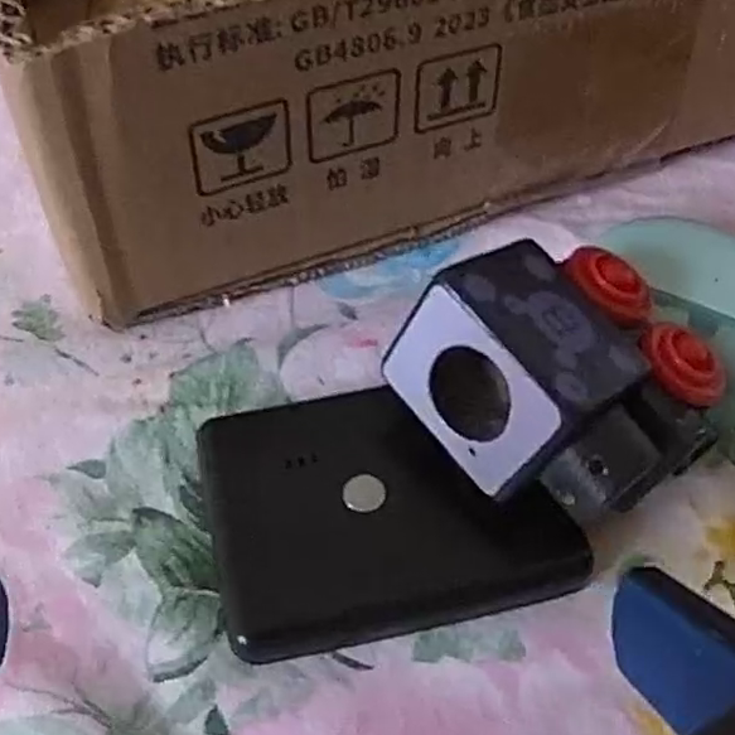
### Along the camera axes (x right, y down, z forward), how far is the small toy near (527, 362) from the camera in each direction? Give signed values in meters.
0.035, 0.002, 0.150

